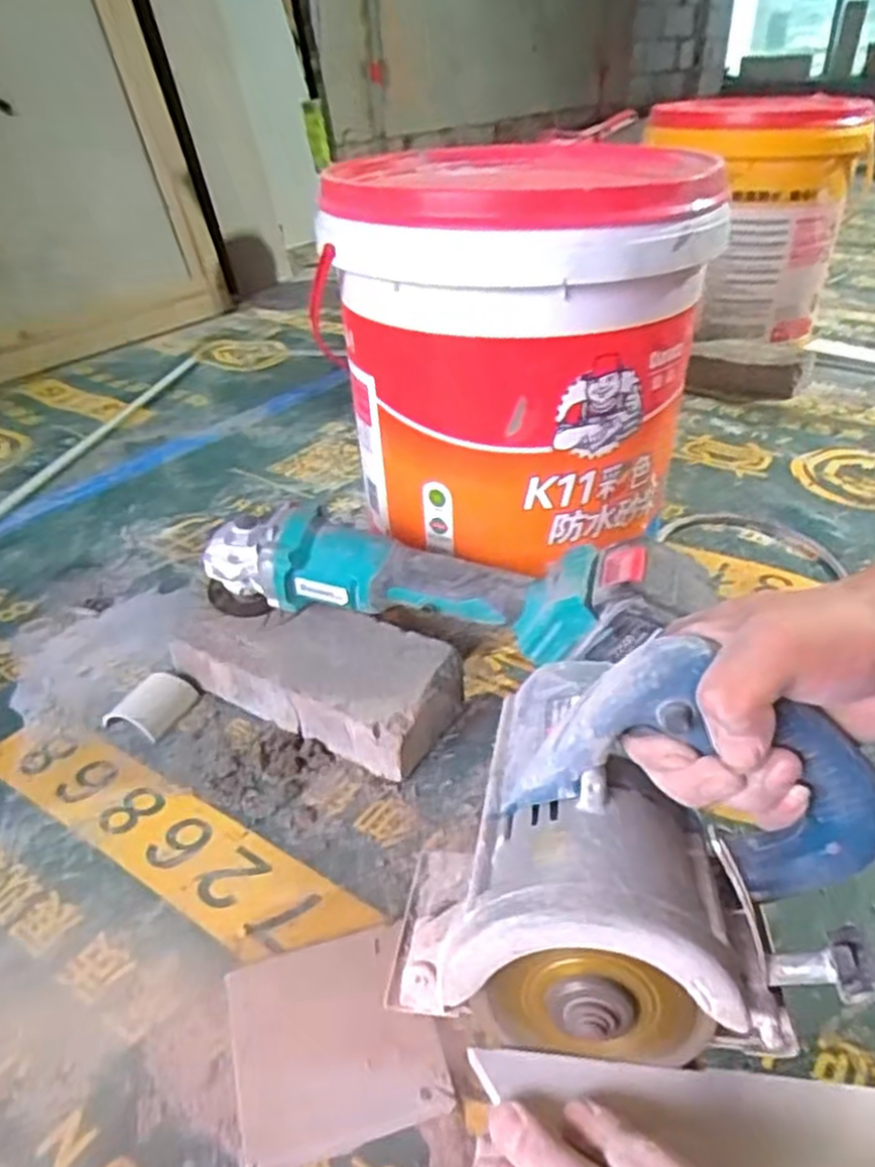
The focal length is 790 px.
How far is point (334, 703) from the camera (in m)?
0.586
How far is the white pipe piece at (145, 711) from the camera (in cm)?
60.5
